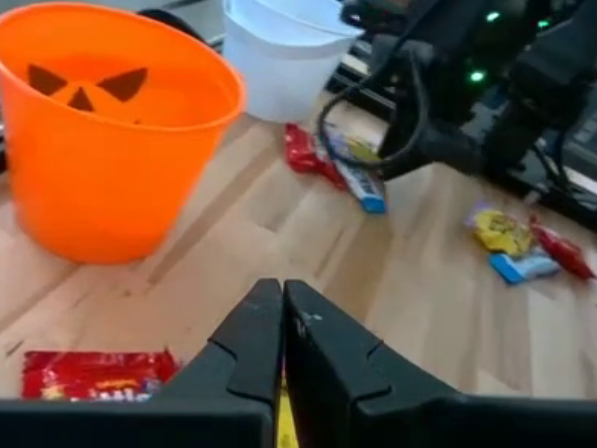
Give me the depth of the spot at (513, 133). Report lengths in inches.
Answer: 24.7 in
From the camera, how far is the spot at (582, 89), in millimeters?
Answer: 574 mm
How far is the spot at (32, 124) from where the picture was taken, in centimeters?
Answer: 23.2 cm
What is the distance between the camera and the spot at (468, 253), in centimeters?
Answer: 49.7 cm
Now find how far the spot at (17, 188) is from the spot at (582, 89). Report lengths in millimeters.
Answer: 575 mm
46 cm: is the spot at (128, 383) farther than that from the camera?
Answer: Nope
